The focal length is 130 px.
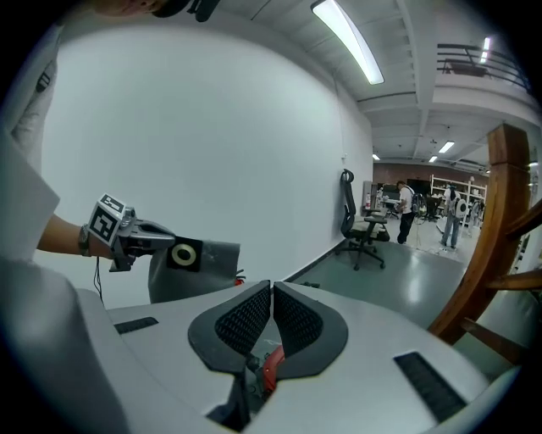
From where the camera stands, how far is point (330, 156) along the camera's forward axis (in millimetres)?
1249

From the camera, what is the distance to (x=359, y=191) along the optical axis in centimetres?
202.4

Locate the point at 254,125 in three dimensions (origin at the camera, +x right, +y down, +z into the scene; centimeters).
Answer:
(-11.8, -57.2, 69.4)

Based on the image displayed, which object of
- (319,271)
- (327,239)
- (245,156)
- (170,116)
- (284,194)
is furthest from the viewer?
(327,239)

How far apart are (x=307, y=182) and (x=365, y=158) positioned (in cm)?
197.3

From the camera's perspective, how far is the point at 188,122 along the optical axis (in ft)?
1.569

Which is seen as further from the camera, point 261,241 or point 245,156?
point 261,241

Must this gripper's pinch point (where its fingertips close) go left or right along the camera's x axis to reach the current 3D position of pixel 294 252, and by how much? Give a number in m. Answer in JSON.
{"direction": "right", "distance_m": 0.202}

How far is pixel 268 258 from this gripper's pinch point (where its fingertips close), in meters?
0.908

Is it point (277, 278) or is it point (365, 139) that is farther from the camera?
point (365, 139)

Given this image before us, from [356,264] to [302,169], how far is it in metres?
1.228

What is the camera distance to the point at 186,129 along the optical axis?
484 millimetres

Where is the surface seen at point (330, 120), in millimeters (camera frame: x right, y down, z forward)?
(645, -1087, 1163)

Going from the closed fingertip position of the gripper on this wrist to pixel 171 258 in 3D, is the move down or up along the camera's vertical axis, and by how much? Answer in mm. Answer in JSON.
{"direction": "down", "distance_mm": 43}

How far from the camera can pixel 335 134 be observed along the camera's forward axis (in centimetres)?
126.1

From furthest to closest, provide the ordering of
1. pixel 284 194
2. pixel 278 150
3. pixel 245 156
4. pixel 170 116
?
pixel 284 194 > pixel 278 150 > pixel 245 156 > pixel 170 116

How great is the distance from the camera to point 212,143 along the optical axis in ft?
1.908

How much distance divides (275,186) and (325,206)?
28.73 inches

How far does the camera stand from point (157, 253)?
23.2cm

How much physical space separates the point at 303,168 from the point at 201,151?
777 millimetres

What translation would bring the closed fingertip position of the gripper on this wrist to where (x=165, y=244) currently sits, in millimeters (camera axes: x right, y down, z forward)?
(-235, 8, 127)

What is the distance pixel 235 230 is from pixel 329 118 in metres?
1.498

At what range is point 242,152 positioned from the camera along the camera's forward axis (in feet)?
2.264

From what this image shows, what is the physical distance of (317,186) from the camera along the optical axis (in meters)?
1.182

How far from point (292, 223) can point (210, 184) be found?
0.699m

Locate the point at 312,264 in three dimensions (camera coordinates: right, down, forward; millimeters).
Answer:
(447, 550, 1390)

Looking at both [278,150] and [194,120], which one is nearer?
[194,120]
